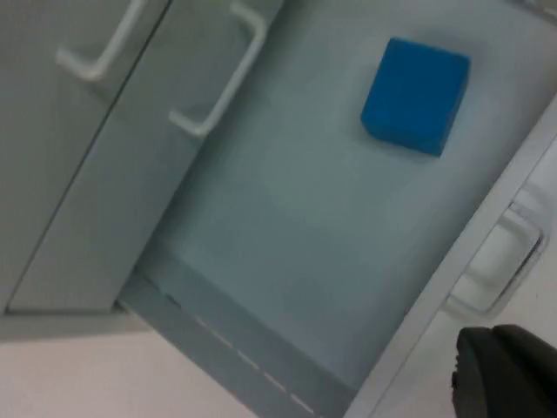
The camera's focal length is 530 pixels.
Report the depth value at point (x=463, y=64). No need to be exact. 32 cm
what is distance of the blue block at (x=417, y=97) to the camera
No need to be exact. 32 cm
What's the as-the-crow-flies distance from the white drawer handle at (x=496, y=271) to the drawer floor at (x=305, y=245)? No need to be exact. 13 cm
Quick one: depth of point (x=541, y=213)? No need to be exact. 33 cm
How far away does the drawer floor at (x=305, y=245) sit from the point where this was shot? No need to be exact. 39 cm
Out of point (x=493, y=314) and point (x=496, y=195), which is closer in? point (x=496, y=195)
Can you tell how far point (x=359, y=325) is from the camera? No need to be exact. 36 cm
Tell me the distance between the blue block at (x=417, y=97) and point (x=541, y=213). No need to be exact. 11 cm
